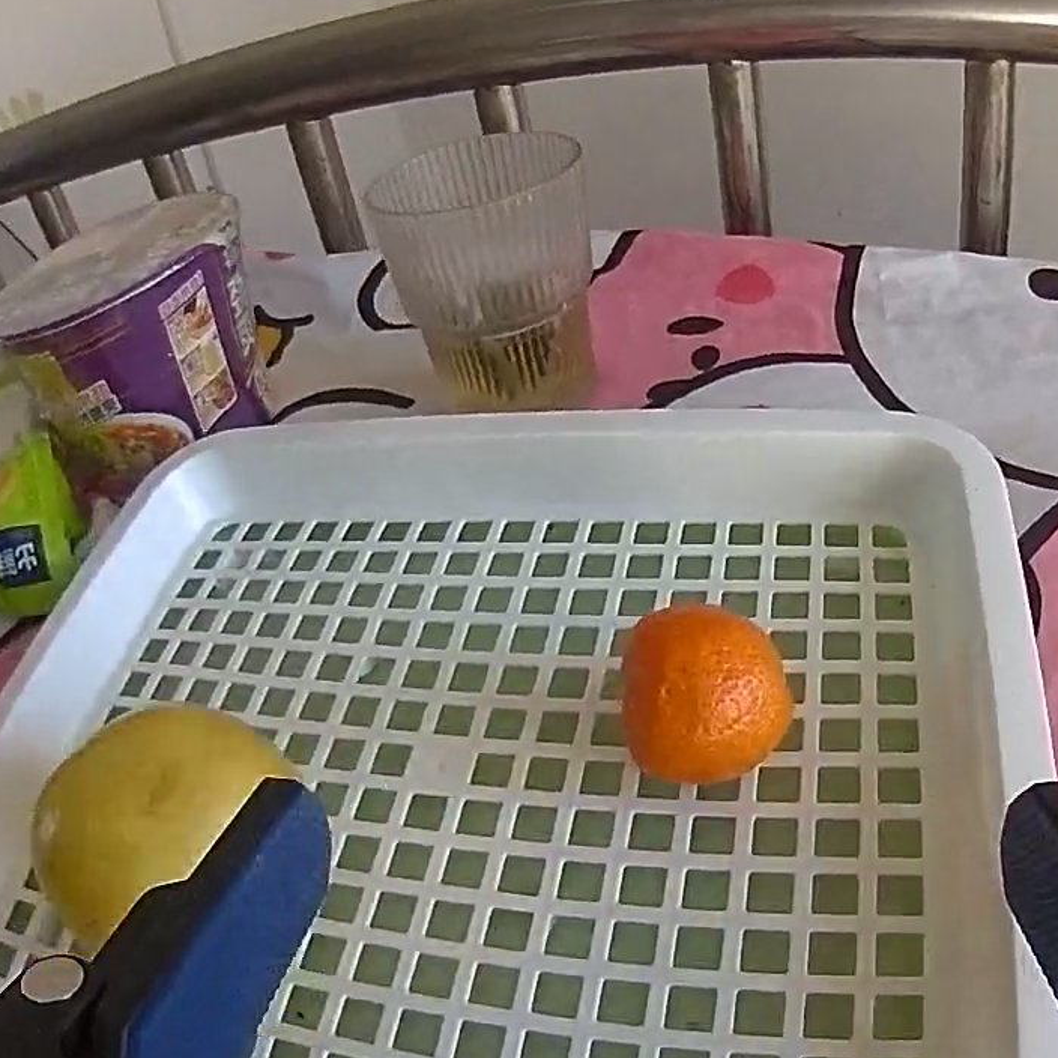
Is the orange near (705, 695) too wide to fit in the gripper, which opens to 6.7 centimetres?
No.
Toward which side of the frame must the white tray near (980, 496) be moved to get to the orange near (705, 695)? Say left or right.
left
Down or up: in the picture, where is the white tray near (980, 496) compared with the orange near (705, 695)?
up
